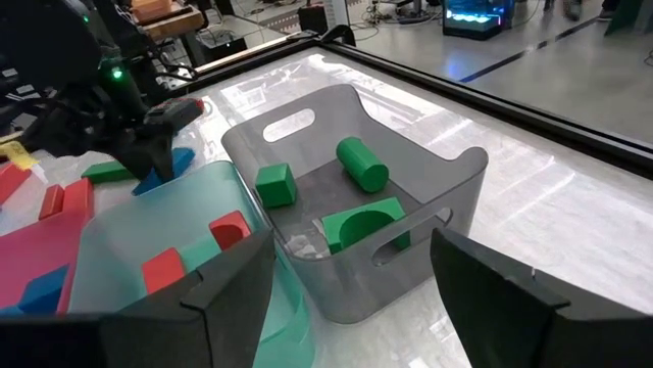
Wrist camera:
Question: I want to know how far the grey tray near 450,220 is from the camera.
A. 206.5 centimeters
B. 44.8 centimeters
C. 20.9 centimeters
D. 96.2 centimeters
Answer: C

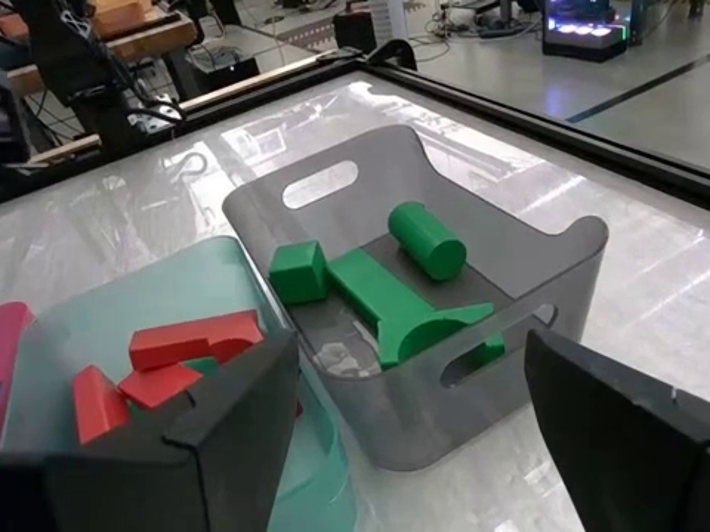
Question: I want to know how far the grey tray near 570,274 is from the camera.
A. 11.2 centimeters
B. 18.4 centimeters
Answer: B

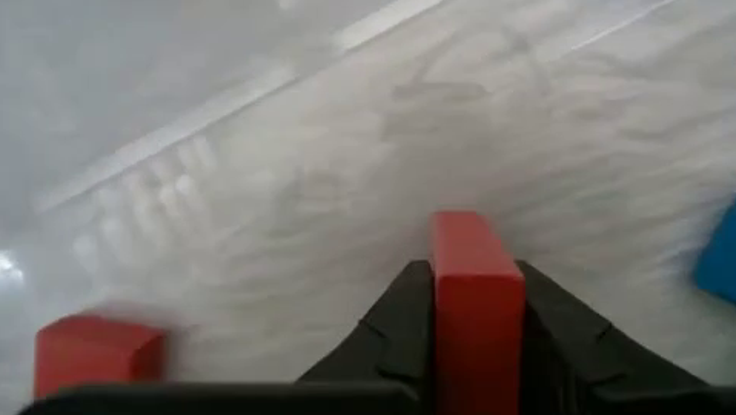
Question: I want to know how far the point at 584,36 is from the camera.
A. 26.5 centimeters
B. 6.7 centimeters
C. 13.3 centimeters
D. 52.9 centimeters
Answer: C

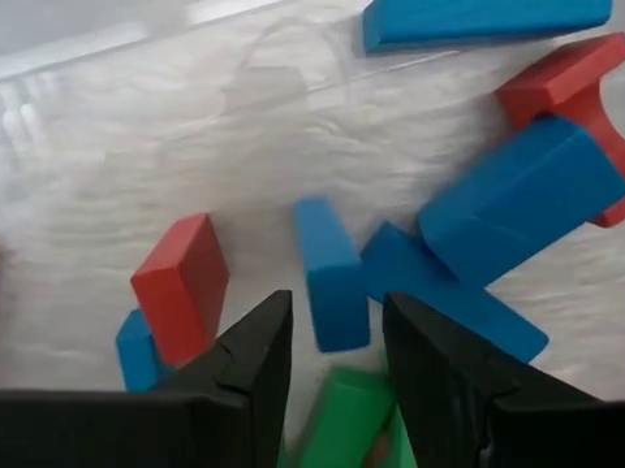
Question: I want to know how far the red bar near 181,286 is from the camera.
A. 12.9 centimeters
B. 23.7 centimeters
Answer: A

